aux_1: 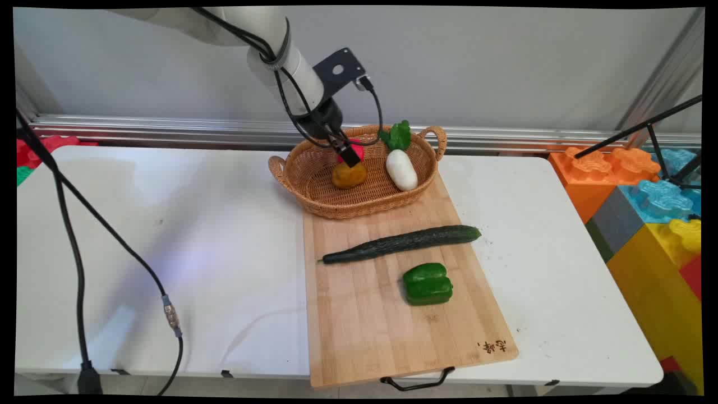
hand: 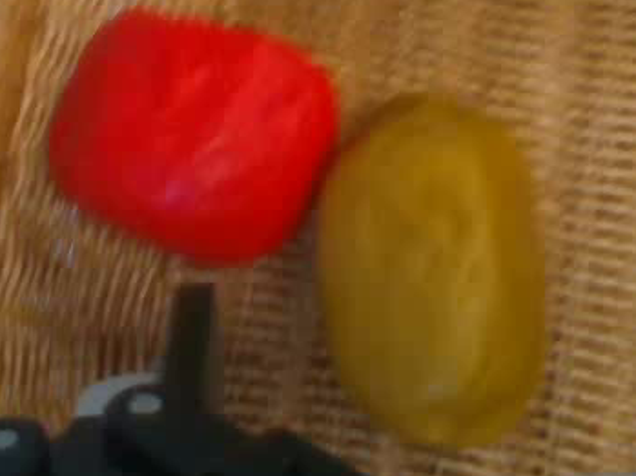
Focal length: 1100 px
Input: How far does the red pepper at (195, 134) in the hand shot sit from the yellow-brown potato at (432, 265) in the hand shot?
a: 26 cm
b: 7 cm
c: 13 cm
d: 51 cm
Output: b
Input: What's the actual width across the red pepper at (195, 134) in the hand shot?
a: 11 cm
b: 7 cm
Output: b
